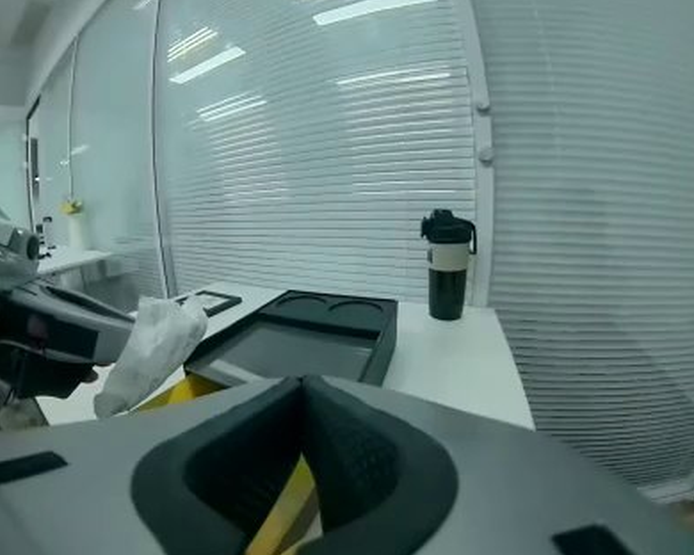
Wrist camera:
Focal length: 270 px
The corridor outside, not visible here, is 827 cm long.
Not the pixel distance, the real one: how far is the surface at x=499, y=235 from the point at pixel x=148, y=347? Roughly 605 mm in a straight line.
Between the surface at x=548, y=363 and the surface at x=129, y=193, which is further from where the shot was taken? The more distant is the surface at x=129, y=193.
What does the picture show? Two grippers are at a white table that holds a black tray and a dark bottle with a pale band, with blinds and glass panels behind.
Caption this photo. A gripper's view of a white table with a black tray and a dark bottle beside glass panels with blinds.
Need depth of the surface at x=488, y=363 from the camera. It's 376 mm away.
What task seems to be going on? A gripper on the left seems to be handling a crumpled white item near a black tray.
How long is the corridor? The corridor is 827 cm long.
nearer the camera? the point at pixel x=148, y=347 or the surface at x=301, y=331 The point at pixel x=148, y=347, I think.
